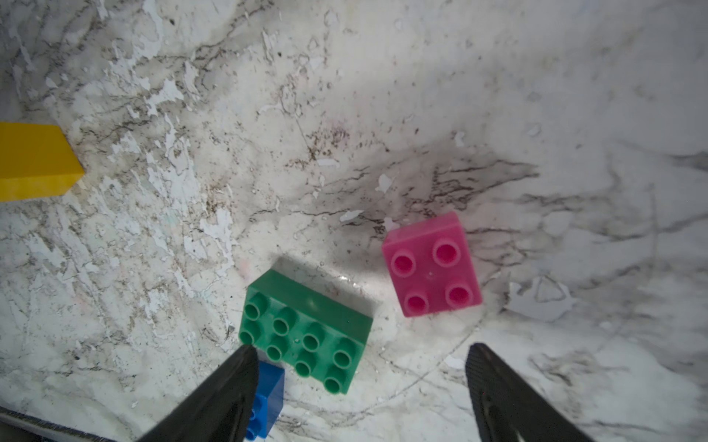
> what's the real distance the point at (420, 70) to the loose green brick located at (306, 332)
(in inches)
4.6 inches
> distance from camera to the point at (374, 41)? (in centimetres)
10.0 centimetres
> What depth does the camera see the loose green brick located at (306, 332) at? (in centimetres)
11.5 centimetres
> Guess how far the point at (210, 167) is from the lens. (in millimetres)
135 millimetres
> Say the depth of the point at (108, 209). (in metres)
0.163 metres
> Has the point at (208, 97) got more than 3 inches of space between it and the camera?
Yes
